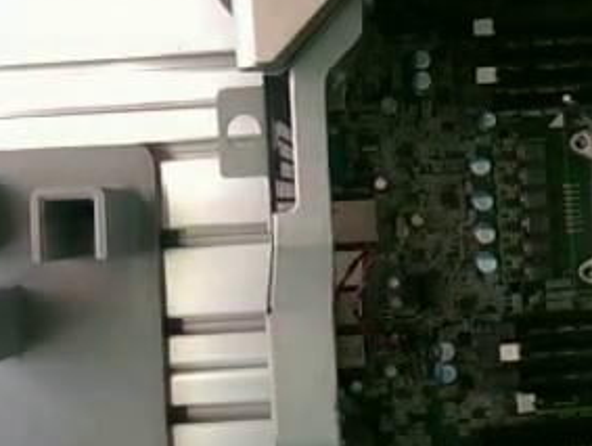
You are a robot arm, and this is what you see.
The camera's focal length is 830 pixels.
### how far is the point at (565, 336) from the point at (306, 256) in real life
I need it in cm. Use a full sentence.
The vector from the point at (306, 256) to the point at (565, 336) has a length of 17.5 cm.

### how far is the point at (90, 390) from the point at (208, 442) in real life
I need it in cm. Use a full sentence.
The vector from the point at (208, 442) to the point at (90, 390) has a length of 5.7 cm.

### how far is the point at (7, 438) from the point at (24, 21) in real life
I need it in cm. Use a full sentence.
The vector from the point at (24, 21) to the point at (7, 438) has a length of 18.8 cm.

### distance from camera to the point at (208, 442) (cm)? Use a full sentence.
In camera coordinates, the point at (208, 442) has a depth of 38.6 cm.

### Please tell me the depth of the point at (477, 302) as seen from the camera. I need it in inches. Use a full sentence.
The point at (477, 302) appears at a camera distance of 13.9 in.

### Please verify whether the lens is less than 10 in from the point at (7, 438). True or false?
false

